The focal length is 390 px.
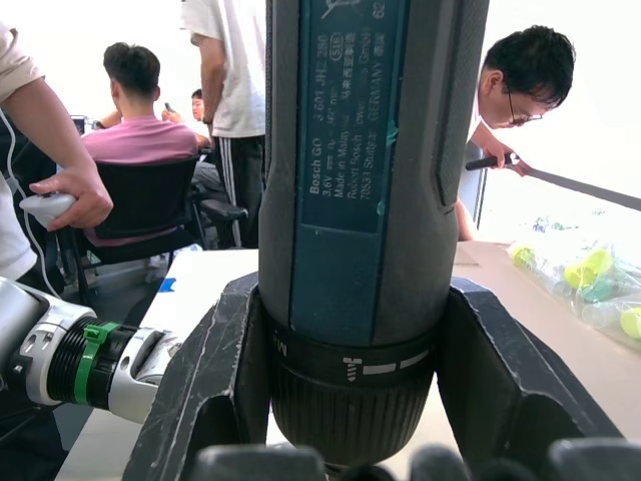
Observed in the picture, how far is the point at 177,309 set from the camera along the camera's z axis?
47.7 cm

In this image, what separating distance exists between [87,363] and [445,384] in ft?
0.806

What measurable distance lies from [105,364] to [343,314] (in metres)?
0.239

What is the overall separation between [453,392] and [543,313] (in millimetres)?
453

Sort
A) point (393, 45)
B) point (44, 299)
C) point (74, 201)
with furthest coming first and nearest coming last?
1. point (74, 201)
2. point (44, 299)
3. point (393, 45)

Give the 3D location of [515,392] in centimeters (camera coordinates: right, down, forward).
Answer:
(2.8, 2.3, 5.7)

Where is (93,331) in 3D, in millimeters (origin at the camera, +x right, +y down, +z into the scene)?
(-148, 63, 254)

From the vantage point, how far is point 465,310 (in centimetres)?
7.2

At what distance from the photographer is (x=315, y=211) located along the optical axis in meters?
0.064

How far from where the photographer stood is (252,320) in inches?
2.76

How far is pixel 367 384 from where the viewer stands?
0.071 m

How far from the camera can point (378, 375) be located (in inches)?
2.79

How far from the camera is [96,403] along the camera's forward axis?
25.0 cm

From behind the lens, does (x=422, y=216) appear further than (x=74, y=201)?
No

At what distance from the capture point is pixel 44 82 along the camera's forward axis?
60.1 cm

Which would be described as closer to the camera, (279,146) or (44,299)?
(279,146)

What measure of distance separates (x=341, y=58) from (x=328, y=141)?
0.040ft

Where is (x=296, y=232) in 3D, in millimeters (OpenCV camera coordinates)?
(-4, 0, 66)

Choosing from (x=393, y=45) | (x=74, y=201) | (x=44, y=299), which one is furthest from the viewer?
(x=74, y=201)

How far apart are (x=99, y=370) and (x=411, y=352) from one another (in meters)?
0.244

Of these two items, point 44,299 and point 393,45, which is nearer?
point 393,45

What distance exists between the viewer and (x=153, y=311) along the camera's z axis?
470mm
